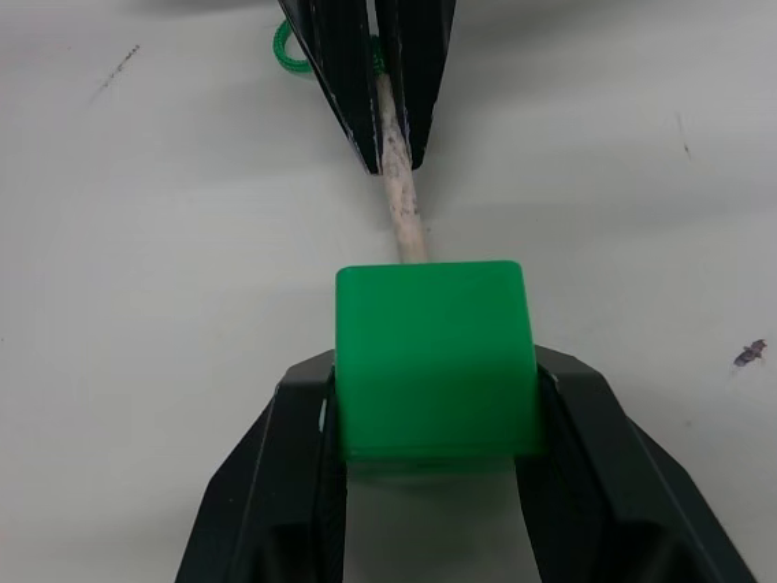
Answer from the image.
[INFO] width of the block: 2.7 centimeters
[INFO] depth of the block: 7.3 centimeters
